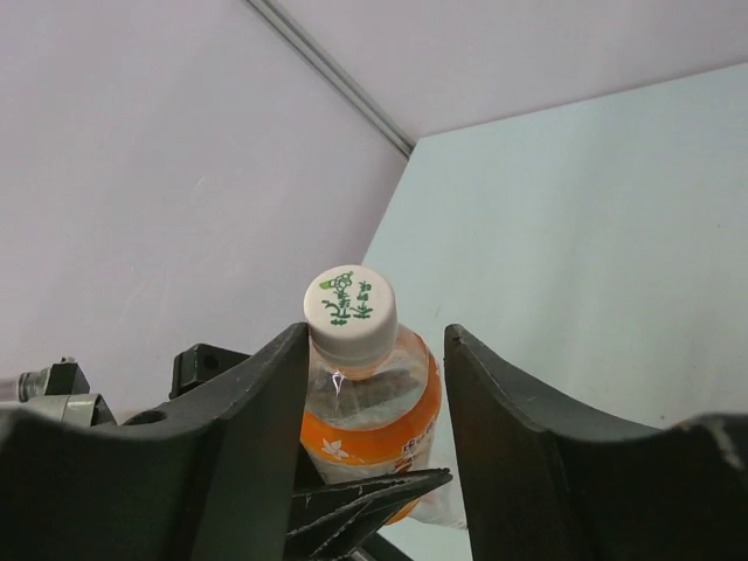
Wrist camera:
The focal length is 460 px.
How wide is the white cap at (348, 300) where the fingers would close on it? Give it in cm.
2.9 cm
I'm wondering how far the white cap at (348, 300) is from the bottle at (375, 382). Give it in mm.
42 mm
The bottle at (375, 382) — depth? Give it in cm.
17.7 cm
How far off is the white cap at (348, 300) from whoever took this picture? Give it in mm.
152 mm
